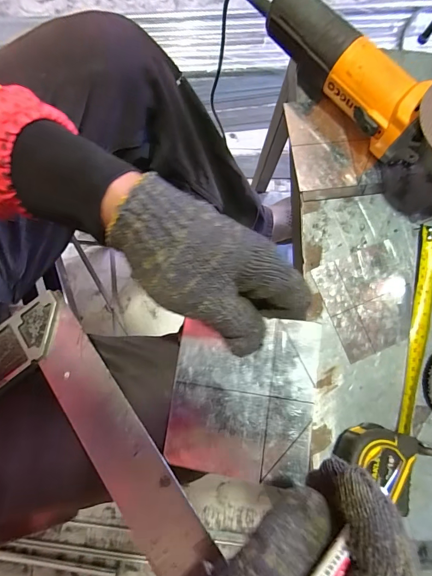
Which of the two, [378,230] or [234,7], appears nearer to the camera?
[378,230]

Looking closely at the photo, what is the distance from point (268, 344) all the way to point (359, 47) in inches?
12.67

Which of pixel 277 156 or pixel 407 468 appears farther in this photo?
pixel 277 156

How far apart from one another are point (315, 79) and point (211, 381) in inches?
13.94

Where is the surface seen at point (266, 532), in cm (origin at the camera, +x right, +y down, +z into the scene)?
(2.4, 11.6, 15.6)

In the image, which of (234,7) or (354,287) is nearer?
(354,287)

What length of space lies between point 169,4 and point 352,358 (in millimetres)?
1186

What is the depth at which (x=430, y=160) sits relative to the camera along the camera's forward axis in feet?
1.297

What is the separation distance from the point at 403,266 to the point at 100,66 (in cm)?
37.6

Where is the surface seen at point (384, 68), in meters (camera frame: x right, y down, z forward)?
(0.168, -0.218, 0.338)

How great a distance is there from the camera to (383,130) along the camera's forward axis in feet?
1.170

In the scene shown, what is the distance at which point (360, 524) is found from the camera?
145 mm

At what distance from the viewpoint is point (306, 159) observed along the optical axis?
393 mm

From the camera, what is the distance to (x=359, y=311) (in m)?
0.364

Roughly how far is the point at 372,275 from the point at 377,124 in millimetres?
159

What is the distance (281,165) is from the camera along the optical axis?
949mm

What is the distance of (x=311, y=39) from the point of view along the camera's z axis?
0.362m

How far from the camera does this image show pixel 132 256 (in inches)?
7.96

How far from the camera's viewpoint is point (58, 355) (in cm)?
27.3

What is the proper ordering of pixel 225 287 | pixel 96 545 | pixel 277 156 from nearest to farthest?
pixel 225 287
pixel 277 156
pixel 96 545

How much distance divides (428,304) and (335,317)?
106 millimetres

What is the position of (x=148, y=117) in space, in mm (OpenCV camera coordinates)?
(-76, -193, 392)

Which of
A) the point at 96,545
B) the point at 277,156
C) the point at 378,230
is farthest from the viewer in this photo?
the point at 96,545
